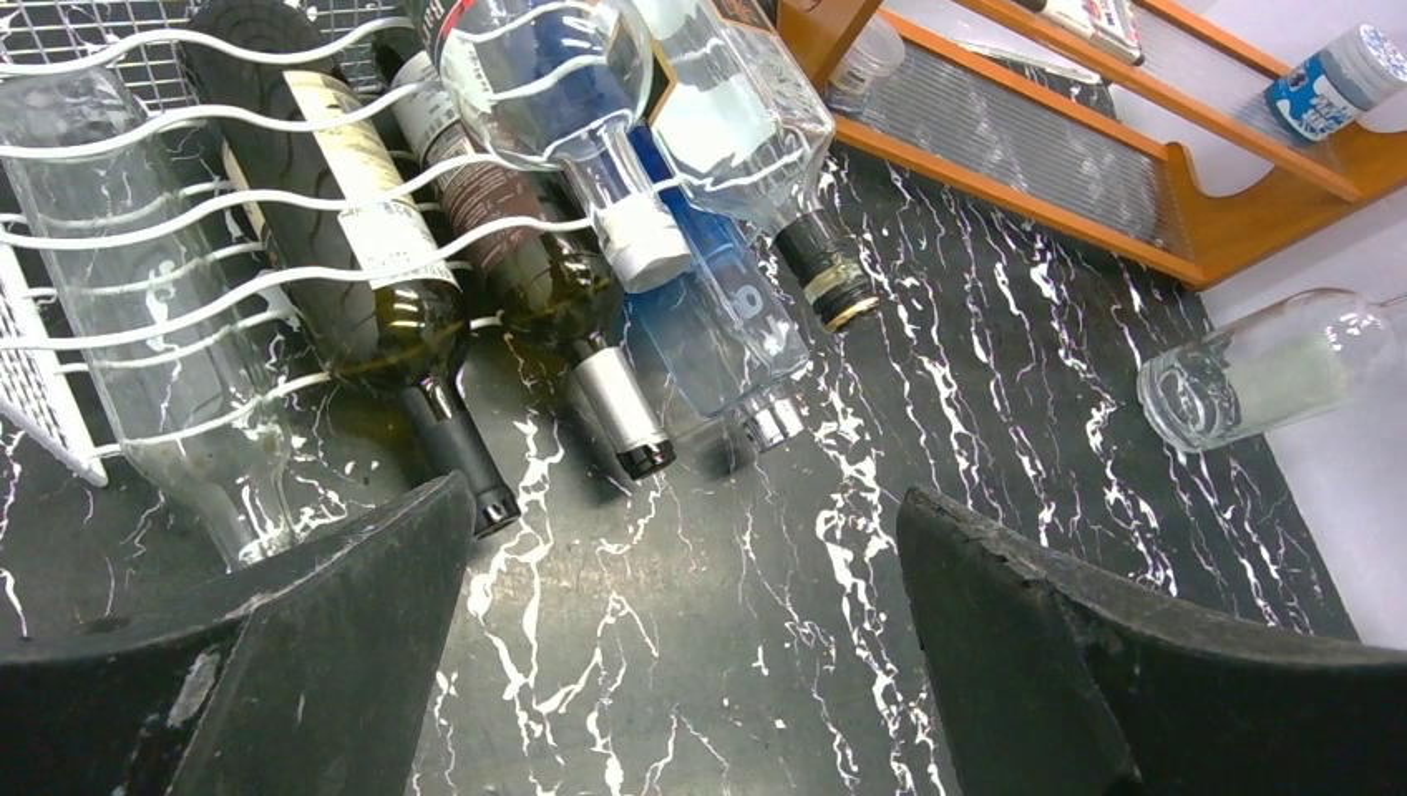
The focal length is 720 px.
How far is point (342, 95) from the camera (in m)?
0.358
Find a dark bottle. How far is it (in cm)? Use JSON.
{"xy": [545, 272], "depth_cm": 37.5}
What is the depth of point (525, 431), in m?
0.405
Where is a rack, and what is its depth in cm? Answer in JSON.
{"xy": [1203, 73], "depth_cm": 59.1}
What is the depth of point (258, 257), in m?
0.385
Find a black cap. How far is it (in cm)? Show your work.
Pixel: (642, 460)
Edges: (624, 468), (674, 451)
Apparent size = √((674 − 624)² + (468 − 451)²) = 53 px
True size ≈ 2.8 cm
Depth = focal length × true size ÷ apparent size = 720 × 2.8 ÷ 53 = 38.0 cm
